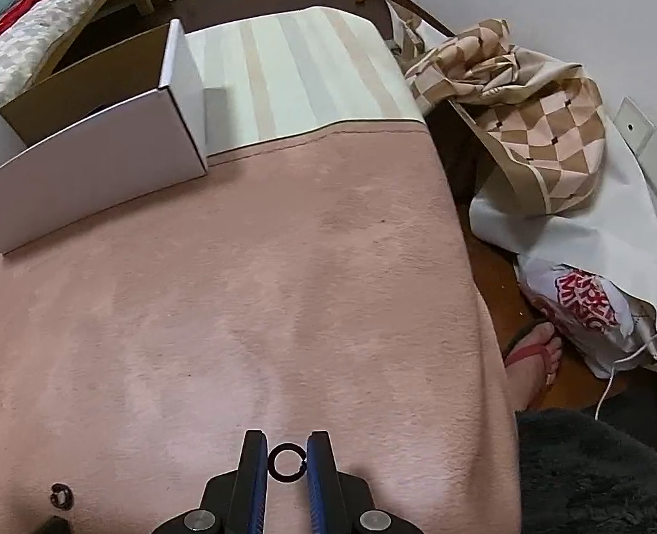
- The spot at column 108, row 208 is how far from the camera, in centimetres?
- It's about 23.5 centimetres away.
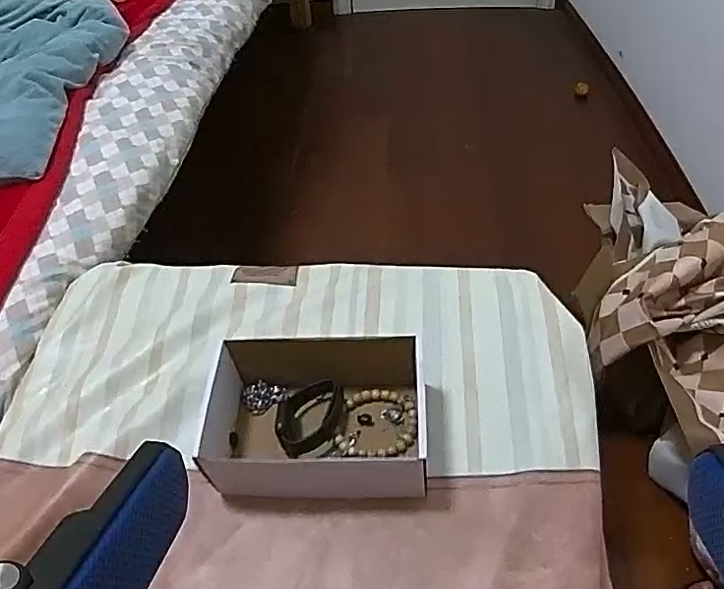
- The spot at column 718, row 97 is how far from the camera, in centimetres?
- It's about 108.7 centimetres away.
